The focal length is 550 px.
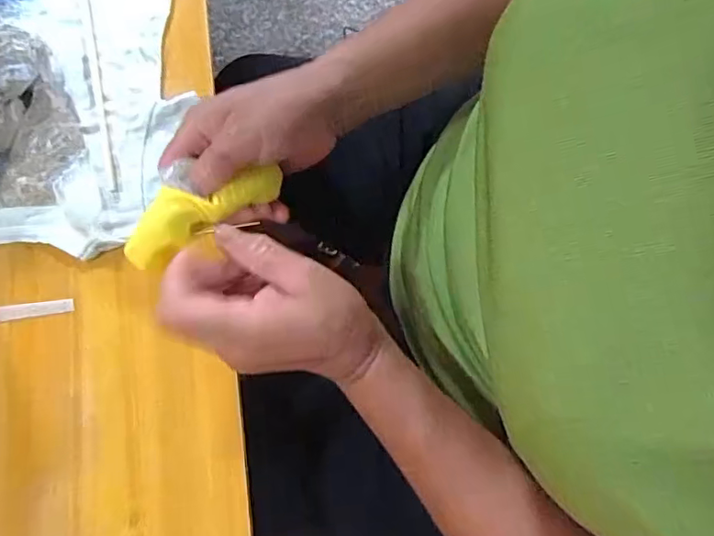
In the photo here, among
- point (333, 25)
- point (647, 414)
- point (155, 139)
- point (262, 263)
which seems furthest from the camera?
point (333, 25)

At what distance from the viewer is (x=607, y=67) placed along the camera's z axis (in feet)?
0.699

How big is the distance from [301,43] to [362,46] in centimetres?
74.7

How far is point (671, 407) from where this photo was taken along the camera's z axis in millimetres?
178

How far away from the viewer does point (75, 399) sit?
1.233 feet

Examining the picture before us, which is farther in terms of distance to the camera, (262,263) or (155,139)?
(155,139)

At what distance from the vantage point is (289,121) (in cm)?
31.0

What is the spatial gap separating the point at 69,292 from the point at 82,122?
13.5 centimetres

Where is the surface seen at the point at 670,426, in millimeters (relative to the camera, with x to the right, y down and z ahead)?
(94, 47, 177)

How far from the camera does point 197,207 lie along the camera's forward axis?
1.013 ft

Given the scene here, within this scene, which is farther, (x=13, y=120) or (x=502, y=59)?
(x=13, y=120)

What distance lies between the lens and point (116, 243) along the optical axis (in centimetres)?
38.8

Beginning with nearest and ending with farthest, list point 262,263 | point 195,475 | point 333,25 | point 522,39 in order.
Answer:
point 522,39 → point 262,263 → point 195,475 → point 333,25

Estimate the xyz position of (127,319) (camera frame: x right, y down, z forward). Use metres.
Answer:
(-0.166, 0.037, 0.384)

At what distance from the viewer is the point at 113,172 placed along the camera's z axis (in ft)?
1.320

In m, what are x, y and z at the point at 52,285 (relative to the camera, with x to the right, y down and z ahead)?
(-0.223, 0.013, 0.384)

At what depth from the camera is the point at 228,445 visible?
371 mm

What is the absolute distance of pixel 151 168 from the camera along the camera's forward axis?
406mm

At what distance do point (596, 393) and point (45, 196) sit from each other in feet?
1.246

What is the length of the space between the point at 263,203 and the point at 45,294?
0.182 metres

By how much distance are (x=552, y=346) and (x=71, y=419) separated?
324 mm

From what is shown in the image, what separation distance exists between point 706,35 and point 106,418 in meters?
0.390

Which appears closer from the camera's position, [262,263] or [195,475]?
[262,263]
